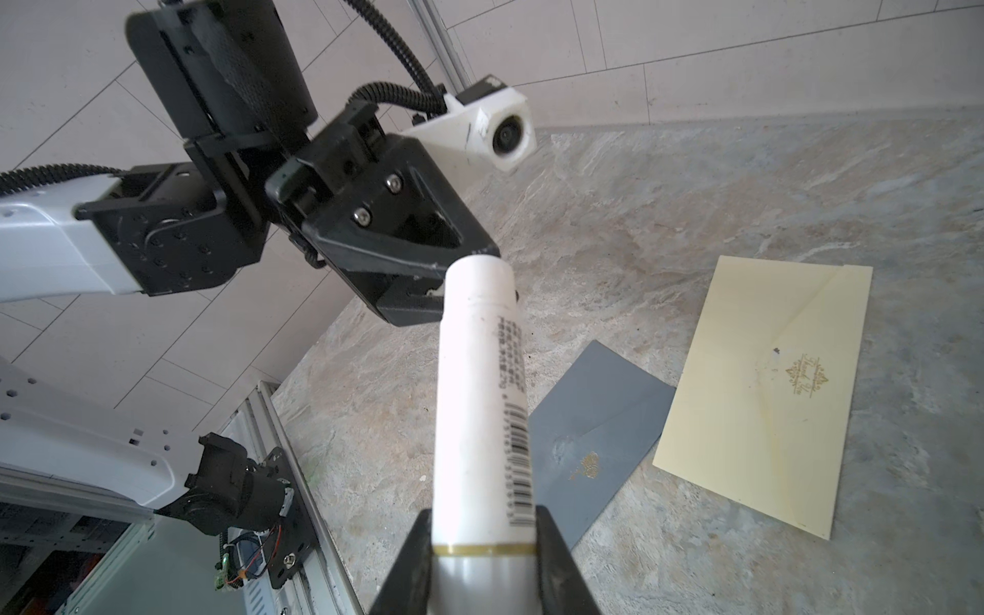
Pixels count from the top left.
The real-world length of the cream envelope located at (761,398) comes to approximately 8.6 in.
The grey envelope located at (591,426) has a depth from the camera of 13.5 in.
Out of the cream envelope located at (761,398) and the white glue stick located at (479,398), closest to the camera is the white glue stick.
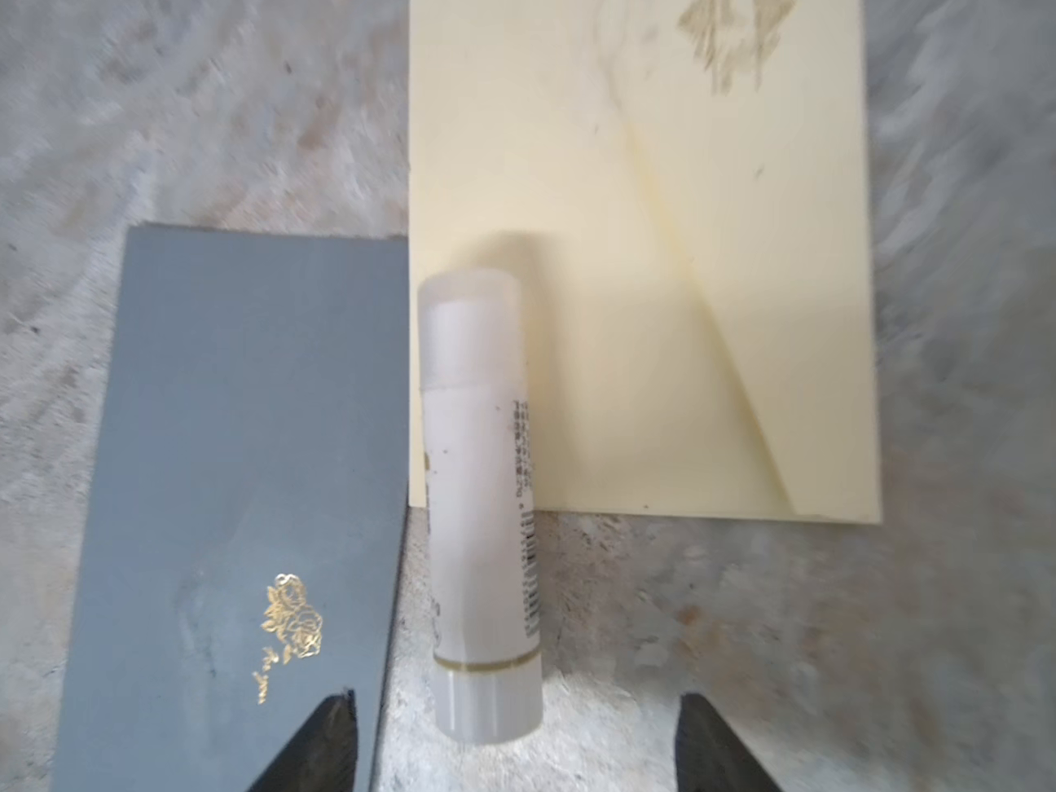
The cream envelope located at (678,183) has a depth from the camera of 5.2 in.
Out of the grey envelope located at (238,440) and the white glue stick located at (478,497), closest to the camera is the white glue stick.
